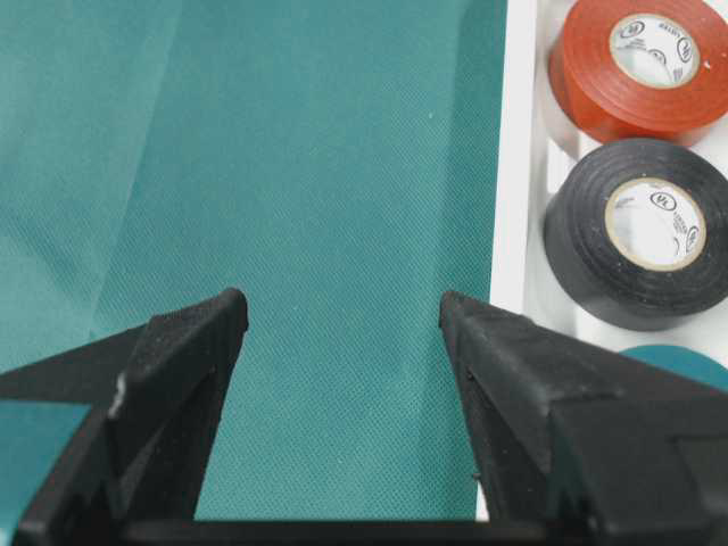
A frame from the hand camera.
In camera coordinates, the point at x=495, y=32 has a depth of 31.3 cm.
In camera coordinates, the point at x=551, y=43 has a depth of 30.7 cm.
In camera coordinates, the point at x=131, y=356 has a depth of 10.6 cm.
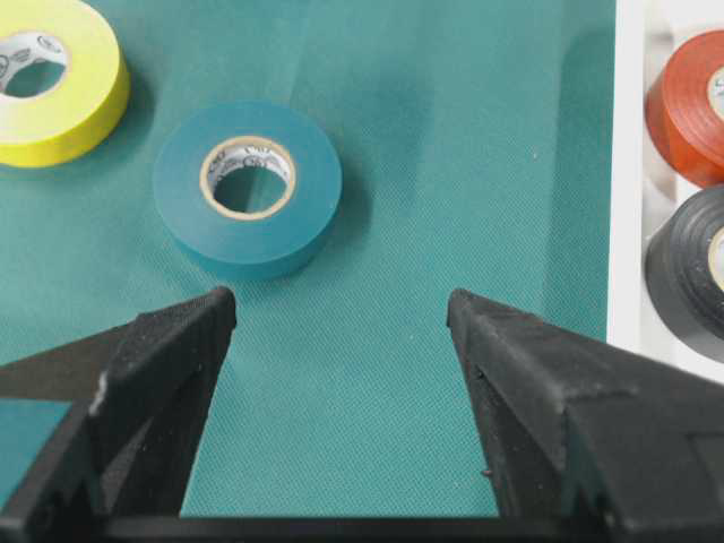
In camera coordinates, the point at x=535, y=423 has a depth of 10.5 cm.
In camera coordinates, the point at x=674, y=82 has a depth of 30.5 cm.
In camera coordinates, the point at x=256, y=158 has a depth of 29.8 cm.
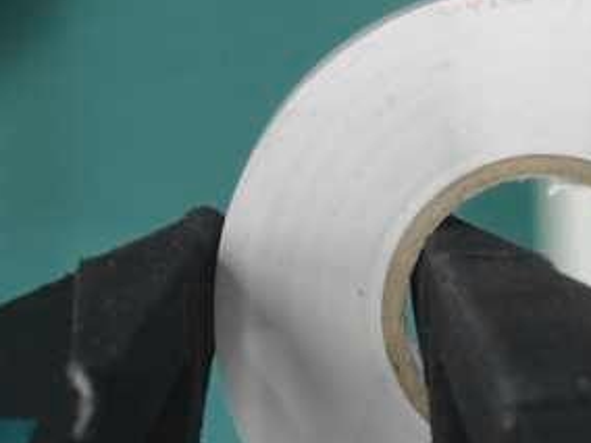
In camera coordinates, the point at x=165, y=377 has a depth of 12.2 cm.
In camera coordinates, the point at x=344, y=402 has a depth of 15.1 cm.
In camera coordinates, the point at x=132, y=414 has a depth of 11.0 cm.
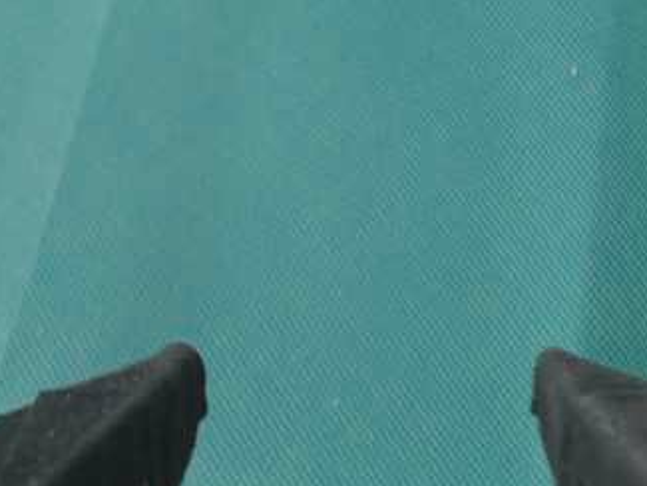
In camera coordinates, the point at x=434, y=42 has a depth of 30.3 cm.
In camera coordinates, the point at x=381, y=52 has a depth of 30.1 cm.
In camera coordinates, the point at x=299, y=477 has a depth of 25.9 cm.
